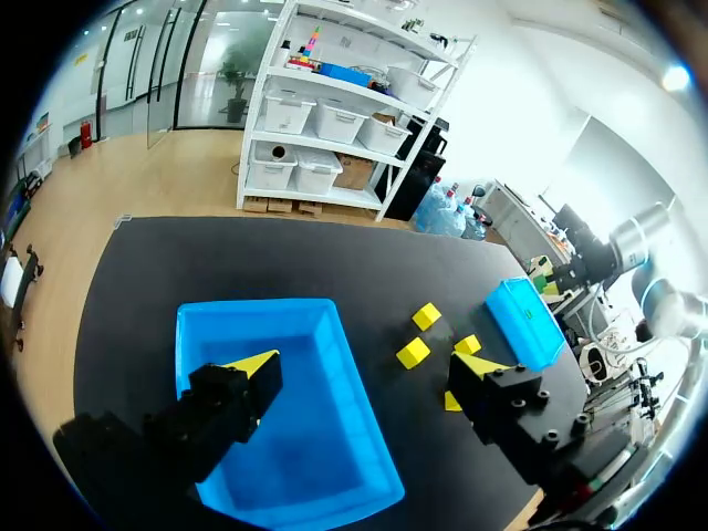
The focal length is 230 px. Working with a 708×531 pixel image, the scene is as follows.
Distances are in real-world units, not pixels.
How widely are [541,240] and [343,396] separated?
3.255m

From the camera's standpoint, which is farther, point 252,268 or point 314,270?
point 314,270

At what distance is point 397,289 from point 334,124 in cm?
122.4

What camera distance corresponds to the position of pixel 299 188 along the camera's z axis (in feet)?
4.860

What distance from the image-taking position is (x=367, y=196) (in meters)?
1.822

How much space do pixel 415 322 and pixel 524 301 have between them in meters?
0.386

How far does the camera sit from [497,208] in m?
2.877

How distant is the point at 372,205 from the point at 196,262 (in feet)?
5.312

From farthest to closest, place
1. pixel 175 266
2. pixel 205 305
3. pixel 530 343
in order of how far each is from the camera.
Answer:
pixel 530 343
pixel 175 266
pixel 205 305

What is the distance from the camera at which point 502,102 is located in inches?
67.43

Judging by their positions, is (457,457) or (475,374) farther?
(457,457)

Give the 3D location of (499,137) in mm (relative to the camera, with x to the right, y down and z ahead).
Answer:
(1577, -1550, 2065)

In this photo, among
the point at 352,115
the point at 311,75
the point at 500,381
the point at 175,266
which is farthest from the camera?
the point at 352,115

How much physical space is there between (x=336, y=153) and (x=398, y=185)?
0.534m

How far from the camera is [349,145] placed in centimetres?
133.1

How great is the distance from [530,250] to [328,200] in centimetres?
270.4

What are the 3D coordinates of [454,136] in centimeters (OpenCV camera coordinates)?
(92.8, -138.6, 200.2)

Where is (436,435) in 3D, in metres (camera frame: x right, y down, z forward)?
(0.099, 0.227, 0.251)

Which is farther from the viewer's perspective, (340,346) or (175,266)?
(175,266)

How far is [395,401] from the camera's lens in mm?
270

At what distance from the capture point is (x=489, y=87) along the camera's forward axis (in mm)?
1584

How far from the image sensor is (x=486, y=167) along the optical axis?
237.1 cm

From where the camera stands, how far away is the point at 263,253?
13.55 inches
